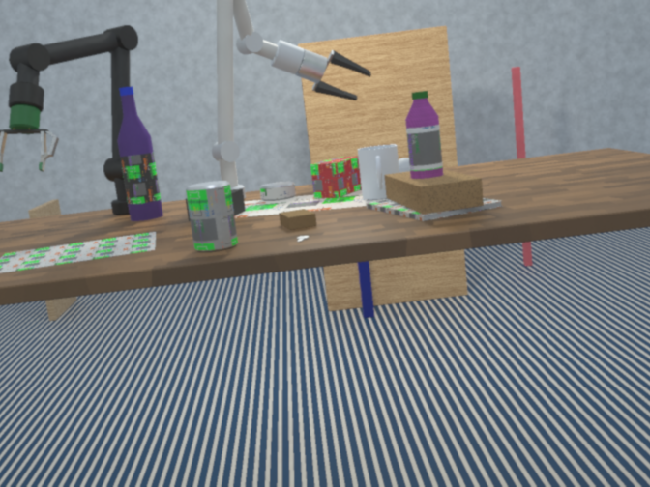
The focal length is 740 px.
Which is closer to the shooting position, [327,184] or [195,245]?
[195,245]

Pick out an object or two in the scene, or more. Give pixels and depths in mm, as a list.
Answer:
- can (278,190): 1751 mm
- box (297,218): 1345 mm

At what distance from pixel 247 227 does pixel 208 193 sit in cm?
23.7

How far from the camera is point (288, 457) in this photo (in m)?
2.334

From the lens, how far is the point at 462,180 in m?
1.294

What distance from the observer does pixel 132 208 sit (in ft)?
5.536

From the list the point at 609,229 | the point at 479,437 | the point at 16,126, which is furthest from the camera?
the point at 479,437

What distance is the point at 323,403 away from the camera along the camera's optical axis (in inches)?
106.92

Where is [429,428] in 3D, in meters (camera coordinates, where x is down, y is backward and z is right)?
(0.601, -2.431, 0.340)

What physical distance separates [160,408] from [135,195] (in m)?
1.387

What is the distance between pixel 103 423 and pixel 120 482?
1.642ft

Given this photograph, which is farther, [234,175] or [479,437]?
[479,437]

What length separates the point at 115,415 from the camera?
9.195 ft

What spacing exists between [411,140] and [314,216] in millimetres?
227

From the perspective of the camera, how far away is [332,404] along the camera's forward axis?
2699 millimetres

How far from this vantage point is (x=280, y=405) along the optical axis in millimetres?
2740

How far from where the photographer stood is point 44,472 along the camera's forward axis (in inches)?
94.48

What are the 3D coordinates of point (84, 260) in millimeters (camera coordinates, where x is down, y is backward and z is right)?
(29, -1280, -418)
